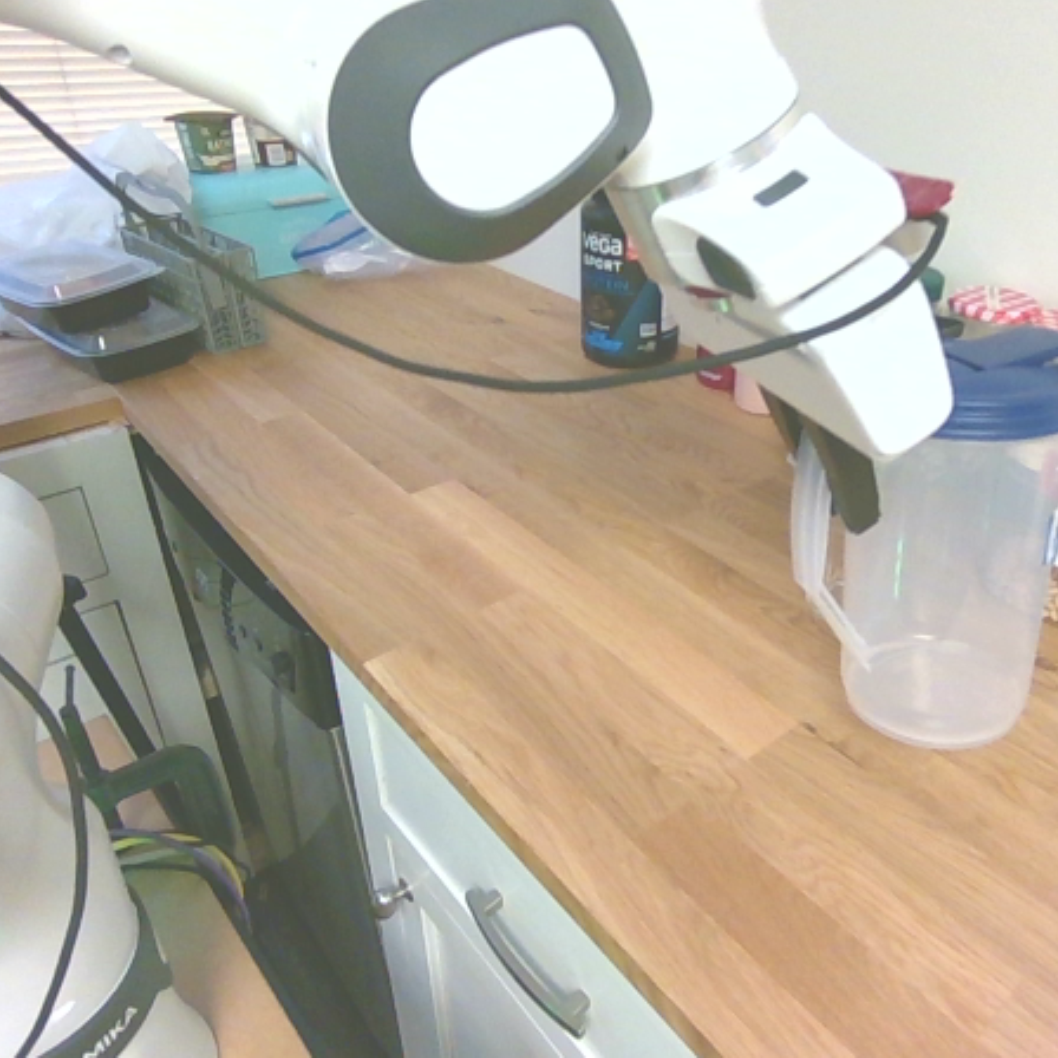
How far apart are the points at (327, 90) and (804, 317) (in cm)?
18.0
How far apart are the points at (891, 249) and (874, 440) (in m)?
0.071
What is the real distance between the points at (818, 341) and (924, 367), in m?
0.045
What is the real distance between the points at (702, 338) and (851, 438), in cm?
14.6
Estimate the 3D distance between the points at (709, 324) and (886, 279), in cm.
13.8
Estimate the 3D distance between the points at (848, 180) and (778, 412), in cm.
14.9
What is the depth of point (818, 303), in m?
0.335
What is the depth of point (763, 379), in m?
0.429
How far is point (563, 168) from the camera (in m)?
0.306
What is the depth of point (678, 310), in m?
0.502
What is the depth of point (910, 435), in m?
0.354
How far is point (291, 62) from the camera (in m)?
0.373
